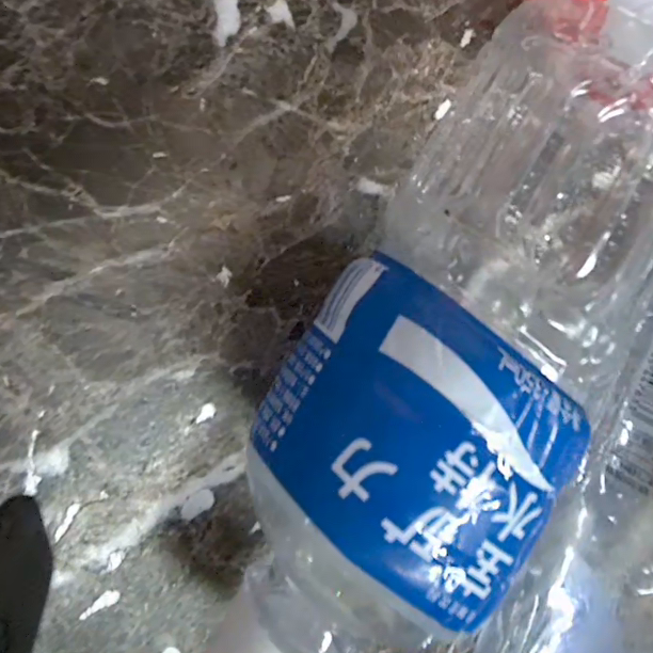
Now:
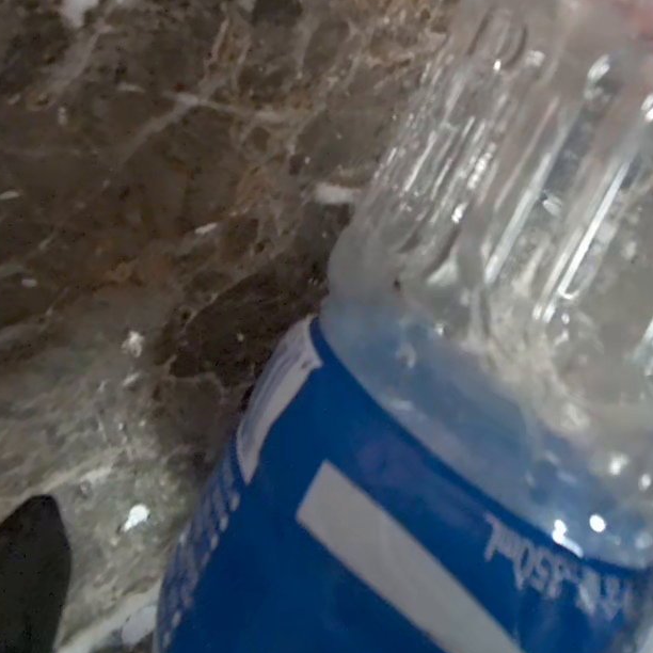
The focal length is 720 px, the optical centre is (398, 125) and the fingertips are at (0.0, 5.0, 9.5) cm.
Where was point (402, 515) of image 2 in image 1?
[450, 343]
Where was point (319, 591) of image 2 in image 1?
[395, 390]
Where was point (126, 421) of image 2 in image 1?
[210, 335]
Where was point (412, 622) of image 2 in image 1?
[455, 405]
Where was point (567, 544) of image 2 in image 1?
[543, 372]
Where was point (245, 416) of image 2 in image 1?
[321, 315]
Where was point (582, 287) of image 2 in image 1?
[558, 226]
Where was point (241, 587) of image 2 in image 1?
[337, 397]
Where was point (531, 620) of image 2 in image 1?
[523, 412]
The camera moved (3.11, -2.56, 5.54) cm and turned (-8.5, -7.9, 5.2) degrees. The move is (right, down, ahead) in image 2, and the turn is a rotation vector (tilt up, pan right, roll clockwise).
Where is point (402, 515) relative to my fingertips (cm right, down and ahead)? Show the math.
In image 1: (450, 343)
Lens distortion: small
Without the rotation = (450, 343) rotated by (8.5, 7.9, -5.2) degrees = (563, 224)
Shift in y = 224 - 515 = -291 px
Pixels from centre = 224 - 125 = 99 px
Depth = (focal length * move down - pixels from centre * move ahead) / shift = (720 * (-2.56) - 99 * 5.54) / (-291) = (-1843.2 - 548.46) / (-291) = -2391.66 / (-291) = 8.2 cm
Right of the camera ~ 0.1 cm
Down from the camera ~ 4.2 cm
From the fingertips = (right, down, depth) - fingertips = (0.1, 4.2, 8.2) - (0.0, 5.0, 9.5) = (0.1, -0.8, -1.3) cm
Between the fingers? maybe
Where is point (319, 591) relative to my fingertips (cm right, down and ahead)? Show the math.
In image 1: (395, 390)
Lens distortion: small
Without the rotation = (395, 390) rotated by (8.5, 7.9, -5.2) degrees = (512, 271)
Shift in y = 271 - 591 = -320 px
Pixels from centre = 271 - 125 = 146 px
Depth = (focal length * move down - pixels from centre * move ahead) / shift = (720 * (-2.56) - 146 * 5.54) / (-320) = (-1843.2 - 808.84) / (-320) = -2652.04 / (-320) = 8.3 cm
Right of the camera ~ -0.9 cm
Down from the camera ~ 5.0 cm
From the fingertips = (right, down, depth) - fingertips = (-0.9, 5.0, 8.3) - (0.0, 5.0, 9.5) = (-0.9, 0.0, -1.2) cm
Between the fingers? yes
